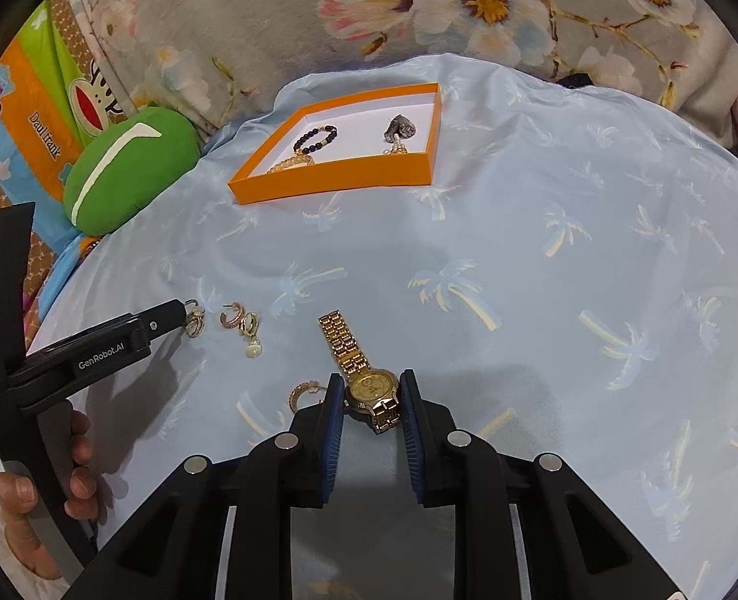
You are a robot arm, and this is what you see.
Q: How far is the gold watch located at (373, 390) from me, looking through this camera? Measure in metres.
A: 0.120 metres.
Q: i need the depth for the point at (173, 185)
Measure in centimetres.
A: 43.6 centimetres.
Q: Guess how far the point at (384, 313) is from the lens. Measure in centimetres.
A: 15.6 centimetres.
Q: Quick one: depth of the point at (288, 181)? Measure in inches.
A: 10.1 inches.
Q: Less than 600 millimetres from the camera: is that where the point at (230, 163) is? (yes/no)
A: Yes.
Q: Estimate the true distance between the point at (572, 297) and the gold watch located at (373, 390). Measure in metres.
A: 0.112 metres.
